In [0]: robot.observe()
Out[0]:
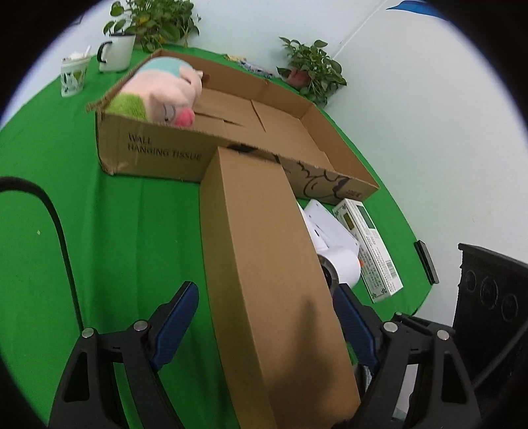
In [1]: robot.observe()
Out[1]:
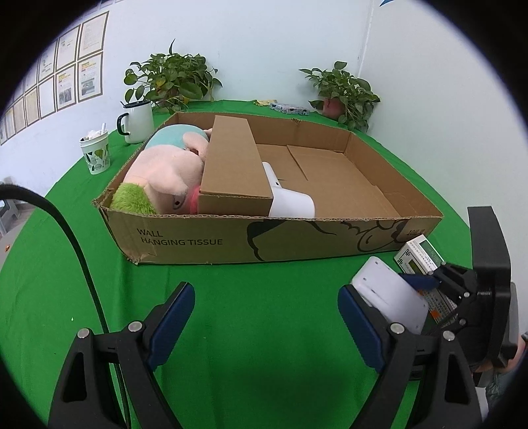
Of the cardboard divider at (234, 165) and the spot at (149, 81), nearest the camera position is the cardboard divider at (234, 165).
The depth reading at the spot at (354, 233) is 21 centimeters.
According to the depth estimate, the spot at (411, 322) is 16 centimeters from the camera.
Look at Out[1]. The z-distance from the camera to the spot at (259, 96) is 104 centimeters.
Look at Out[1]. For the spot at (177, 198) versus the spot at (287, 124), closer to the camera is the spot at (177, 198).
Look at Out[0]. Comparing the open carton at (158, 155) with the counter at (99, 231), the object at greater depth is the open carton.
